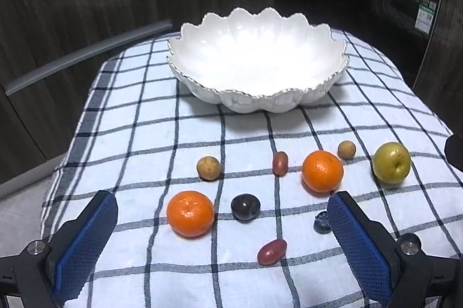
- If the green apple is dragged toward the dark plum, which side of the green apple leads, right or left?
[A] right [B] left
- B
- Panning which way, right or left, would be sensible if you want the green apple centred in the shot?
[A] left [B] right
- B
